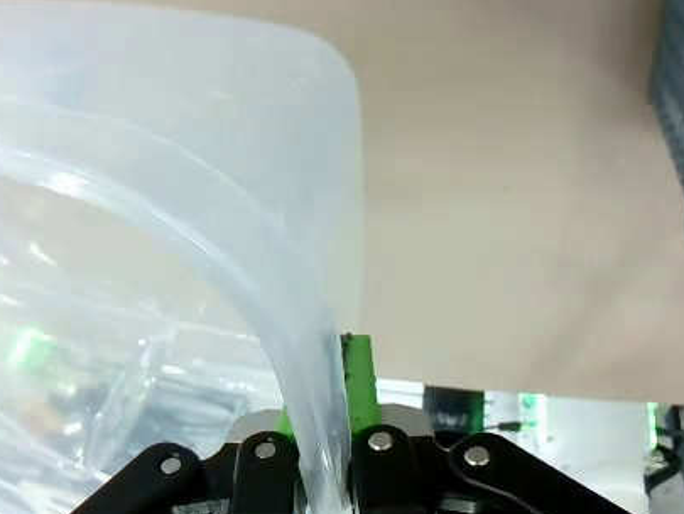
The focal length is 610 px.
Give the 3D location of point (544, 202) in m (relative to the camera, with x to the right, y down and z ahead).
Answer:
(0.136, -0.036, 0.396)

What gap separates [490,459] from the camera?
104 millimetres

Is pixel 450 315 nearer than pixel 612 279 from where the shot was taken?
No

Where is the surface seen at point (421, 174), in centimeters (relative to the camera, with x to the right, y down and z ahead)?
(5.2, -5.3, 39.9)

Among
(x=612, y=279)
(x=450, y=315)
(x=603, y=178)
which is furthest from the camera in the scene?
(x=450, y=315)

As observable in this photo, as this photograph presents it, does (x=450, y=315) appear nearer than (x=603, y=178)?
No

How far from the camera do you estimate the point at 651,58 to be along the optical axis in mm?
316

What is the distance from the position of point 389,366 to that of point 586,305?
0.178 meters

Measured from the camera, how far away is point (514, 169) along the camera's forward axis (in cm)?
38.4

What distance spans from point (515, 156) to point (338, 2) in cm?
14.6

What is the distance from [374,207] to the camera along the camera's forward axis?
421mm

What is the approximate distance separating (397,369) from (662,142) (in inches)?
11.50

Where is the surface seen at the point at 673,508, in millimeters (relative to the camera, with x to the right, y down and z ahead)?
(1177, 890, 1840)

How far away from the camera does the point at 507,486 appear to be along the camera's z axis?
0.098m

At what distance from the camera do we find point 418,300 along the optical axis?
1.551 feet

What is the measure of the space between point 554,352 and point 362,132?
0.249 metres

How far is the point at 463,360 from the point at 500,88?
24.9 cm

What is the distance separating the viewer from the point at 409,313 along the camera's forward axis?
483 mm

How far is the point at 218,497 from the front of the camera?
0.103 meters

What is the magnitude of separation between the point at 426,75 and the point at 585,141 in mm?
108

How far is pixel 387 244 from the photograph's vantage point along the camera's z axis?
442 millimetres

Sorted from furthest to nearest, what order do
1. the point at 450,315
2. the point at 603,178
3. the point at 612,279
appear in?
the point at 450,315 > the point at 612,279 > the point at 603,178
